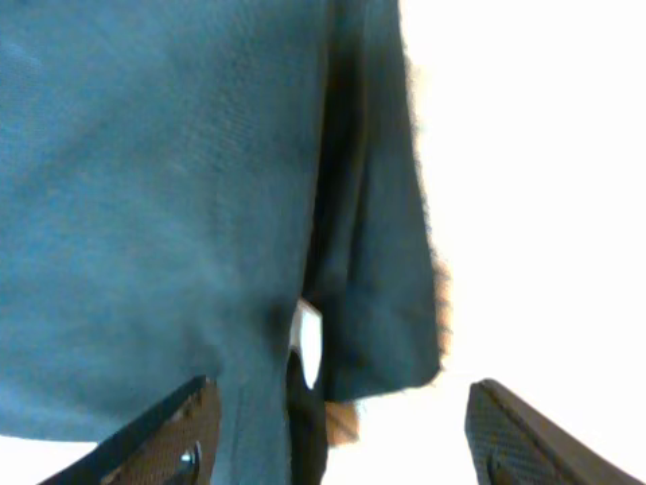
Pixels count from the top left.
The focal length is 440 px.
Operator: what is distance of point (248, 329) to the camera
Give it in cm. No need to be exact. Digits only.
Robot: 16
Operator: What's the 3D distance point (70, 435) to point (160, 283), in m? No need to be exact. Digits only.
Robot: 0.09
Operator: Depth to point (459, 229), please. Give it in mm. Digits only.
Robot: 144
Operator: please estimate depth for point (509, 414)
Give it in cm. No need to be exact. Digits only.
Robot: 7
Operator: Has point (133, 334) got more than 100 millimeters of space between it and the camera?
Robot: yes
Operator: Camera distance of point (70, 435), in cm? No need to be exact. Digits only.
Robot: 19
